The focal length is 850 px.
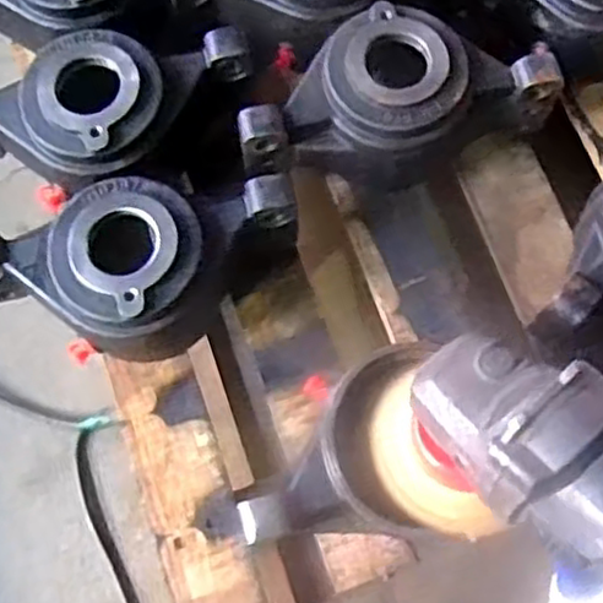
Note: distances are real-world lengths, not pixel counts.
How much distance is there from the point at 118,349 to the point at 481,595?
34.7 centimetres

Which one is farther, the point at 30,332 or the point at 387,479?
the point at 30,332

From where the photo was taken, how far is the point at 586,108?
2.222 ft

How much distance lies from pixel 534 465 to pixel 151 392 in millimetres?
331

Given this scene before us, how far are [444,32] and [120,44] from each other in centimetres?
22.7

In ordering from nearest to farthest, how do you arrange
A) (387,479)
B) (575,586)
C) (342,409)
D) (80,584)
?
(575,586), (387,479), (342,409), (80,584)

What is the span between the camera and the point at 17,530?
27.38 inches

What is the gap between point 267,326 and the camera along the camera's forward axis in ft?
2.07

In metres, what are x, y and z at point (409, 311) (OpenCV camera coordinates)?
(0.082, 0.008, 0.639)

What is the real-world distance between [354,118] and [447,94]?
6.6 cm

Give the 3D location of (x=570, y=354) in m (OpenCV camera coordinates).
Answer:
(0.196, 0.039, 0.617)

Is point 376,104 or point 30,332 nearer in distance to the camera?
point 376,104

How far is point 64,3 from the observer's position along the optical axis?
600 millimetres

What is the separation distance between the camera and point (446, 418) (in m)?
0.40

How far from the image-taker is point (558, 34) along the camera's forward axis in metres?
0.62

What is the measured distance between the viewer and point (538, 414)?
1.182 feet

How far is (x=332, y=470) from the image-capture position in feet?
1.68

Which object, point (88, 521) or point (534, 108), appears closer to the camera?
point (534, 108)

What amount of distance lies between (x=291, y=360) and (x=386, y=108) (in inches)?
7.74

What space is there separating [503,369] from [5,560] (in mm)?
472

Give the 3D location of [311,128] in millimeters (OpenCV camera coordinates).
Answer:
(7, -124, 597)

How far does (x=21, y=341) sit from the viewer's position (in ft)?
2.41

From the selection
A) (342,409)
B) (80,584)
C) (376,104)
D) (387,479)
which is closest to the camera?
(387,479)
